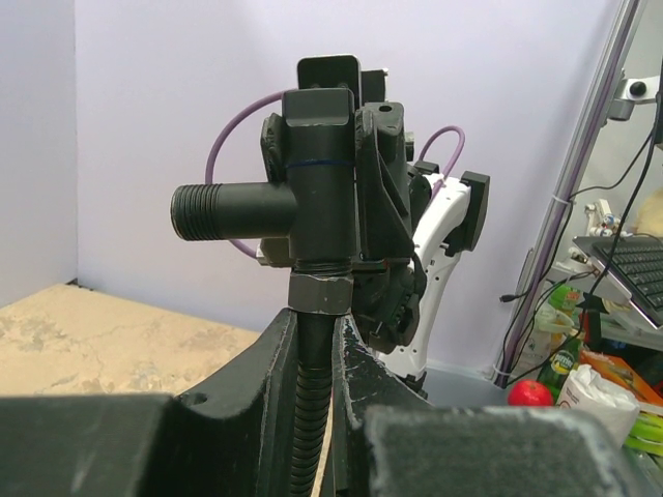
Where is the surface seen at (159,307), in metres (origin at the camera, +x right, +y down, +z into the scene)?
(-0.443, 0.137, 0.995)

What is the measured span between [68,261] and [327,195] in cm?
105.8

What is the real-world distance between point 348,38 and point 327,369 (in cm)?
77.5

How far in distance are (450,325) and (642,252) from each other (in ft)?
1.257

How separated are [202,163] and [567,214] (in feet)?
2.458

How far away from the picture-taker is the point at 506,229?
81.9 centimetres

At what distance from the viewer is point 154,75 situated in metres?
0.835

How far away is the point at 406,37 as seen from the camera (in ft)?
2.451

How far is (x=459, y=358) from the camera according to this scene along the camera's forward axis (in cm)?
91.6

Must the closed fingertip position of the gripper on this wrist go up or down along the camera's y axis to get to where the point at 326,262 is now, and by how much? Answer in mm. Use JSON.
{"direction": "up", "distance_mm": 21}

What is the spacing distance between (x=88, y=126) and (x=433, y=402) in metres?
0.944

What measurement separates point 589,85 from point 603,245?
312mm

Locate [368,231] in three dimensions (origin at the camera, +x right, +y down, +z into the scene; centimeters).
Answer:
(1.3, -0.9, 17.5)

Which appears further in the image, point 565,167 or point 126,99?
point 126,99

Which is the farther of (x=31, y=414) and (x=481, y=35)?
(x=481, y=35)

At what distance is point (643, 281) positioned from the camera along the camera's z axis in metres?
0.608

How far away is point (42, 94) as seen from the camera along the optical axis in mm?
792

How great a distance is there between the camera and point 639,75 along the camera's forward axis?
0.712 meters

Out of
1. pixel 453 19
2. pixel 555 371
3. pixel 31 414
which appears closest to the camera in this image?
pixel 31 414

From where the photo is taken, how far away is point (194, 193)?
0.132 meters

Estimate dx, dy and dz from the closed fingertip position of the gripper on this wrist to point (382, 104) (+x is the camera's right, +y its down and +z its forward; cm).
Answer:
(3.4, -11.0, 8.4)

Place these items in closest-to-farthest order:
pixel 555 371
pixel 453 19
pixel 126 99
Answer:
1. pixel 453 19
2. pixel 555 371
3. pixel 126 99

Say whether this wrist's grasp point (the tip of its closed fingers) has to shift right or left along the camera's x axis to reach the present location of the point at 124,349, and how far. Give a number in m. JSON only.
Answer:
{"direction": "left", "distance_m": 0.395}

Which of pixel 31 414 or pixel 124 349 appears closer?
pixel 31 414

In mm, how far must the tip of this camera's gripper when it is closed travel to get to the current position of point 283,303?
808

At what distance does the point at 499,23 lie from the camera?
718mm

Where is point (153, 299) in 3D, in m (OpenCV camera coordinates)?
(-0.454, 0.118, 0.990)
